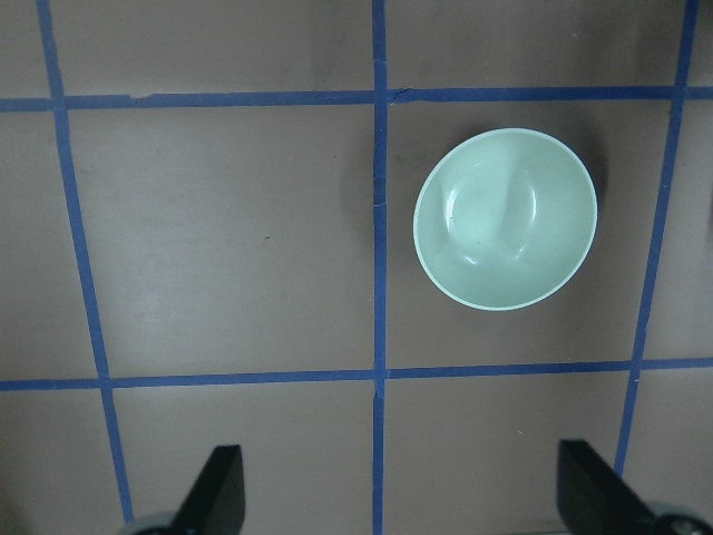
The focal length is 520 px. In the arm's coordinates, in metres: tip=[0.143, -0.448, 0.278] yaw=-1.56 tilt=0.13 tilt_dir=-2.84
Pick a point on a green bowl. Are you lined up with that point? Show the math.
Green bowl: at (506, 214)
Spot straight below the gripper: (360, 258)
Offset right in the image ≈ 0.120 m
Offset up in the image ≈ 0.035 m
Image right, in the arm's axes = (cos(yaw), sin(yaw)) = (cos(-1.56), sin(-1.56)) = (0.011, -1.000)
Image up, in the arm's axes = (-sin(yaw), cos(yaw)) = (1.000, 0.011)
Move = offset right * image right + offset up * image up = 0.120 * (0.011, -1.000) + 0.035 * (1.000, 0.011) = (0.036, -0.120) m
New position = tip + move = (0.143, -0.448) + (0.036, -0.120) = (0.179, -0.568) m
Length of the move = sqrt(0.036^2 + (-0.120)^2) = 0.125 m
Lined up (within 0.02 m)? 0.125 >= 0.02, so no
